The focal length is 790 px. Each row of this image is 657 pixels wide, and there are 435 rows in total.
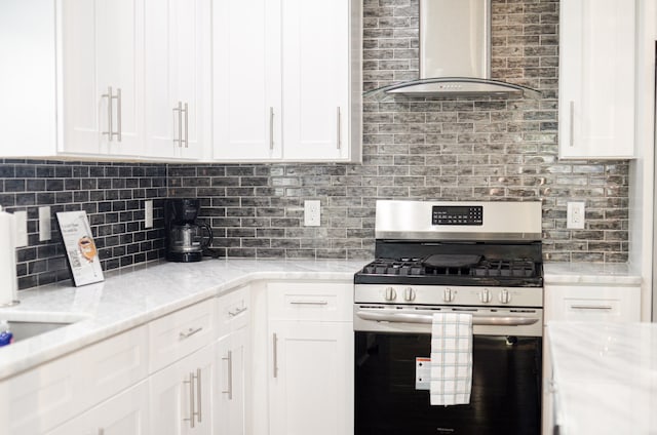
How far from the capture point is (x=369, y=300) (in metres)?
3.45

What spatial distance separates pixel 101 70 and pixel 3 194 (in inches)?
21.9

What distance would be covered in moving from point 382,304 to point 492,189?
3.11 feet

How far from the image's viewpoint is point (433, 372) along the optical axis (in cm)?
330

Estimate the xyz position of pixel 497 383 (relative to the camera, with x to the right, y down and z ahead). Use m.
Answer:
(0.72, 0.70, 3.34)

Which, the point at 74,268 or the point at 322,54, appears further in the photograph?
the point at 322,54

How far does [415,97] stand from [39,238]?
6.50 feet

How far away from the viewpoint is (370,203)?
4074 millimetres

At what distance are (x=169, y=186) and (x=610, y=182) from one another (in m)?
2.27

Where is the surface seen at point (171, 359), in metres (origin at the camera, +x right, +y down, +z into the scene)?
(-0.53, 0.48, 2.67)

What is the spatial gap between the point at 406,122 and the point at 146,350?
2035 millimetres

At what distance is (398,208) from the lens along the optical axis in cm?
400

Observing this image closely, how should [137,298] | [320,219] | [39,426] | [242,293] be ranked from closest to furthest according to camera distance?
[39,426], [137,298], [242,293], [320,219]

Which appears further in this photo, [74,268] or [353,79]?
[353,79]

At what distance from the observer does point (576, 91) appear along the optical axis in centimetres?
360

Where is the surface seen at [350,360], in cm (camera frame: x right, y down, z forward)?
(10, 64, 353)

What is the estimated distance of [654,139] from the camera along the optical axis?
344 cm

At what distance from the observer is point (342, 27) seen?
3.70m

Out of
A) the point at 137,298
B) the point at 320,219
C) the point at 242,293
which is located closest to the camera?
the point at 137,298

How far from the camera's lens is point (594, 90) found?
3.58 meters

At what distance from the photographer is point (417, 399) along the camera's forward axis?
134 inches

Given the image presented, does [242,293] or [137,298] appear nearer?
[137,298]

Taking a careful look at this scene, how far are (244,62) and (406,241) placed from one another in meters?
1.20
